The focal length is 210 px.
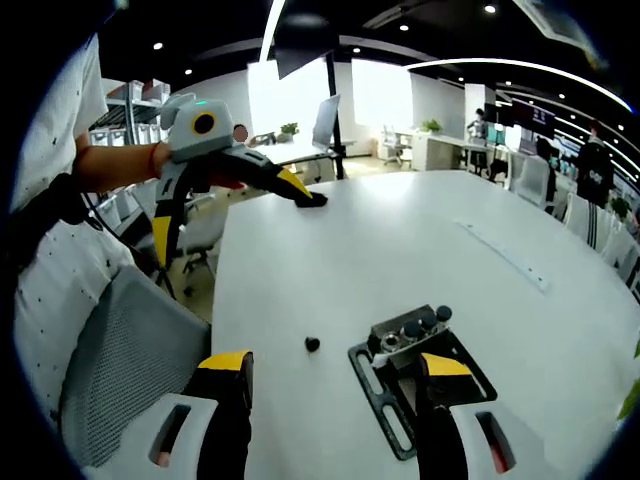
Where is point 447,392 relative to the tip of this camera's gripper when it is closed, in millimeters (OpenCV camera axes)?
(63, 17, -37)

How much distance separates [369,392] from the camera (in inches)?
7.47

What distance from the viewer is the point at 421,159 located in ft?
10.94

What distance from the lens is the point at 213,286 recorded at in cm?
136.7

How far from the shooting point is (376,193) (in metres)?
0.65

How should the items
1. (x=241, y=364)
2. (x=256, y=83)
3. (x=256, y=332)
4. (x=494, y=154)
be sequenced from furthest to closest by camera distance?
(x=256, y=83)
(x=494, y=154)
(x=256, y=332)
(x=241, y=364)

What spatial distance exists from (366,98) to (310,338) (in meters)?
5.11

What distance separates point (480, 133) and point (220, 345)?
4396 mm

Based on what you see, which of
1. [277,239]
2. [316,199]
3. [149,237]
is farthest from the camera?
[149,237]

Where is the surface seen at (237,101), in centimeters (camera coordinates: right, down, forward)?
(-178.2, -295.9, 300.9)

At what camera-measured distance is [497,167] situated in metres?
2.66

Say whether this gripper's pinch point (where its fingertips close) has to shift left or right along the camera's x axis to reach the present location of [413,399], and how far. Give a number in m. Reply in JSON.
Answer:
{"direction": "right", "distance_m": 0.077}

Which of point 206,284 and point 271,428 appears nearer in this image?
point 271,428

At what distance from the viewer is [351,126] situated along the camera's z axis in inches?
160.69

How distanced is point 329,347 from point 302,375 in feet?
0.16

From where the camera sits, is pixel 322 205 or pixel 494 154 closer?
pixel 322 205

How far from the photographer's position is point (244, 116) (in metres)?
3.22

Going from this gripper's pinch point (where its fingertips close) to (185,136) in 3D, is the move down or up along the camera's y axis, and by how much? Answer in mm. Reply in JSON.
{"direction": "up", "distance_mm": 185}

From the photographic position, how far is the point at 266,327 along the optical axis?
274 millimetres

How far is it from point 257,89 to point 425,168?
3542 millimetres

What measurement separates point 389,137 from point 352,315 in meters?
4.55

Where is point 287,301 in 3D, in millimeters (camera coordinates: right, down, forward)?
(-64, 70, 311)

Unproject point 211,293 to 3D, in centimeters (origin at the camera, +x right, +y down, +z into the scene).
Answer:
(-83.7, 27.2, 131.7)

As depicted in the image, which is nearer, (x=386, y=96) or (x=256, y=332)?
(x=256, y=332)

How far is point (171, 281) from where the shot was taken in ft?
4.68

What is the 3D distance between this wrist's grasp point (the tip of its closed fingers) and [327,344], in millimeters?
133

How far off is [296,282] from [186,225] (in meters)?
1.51
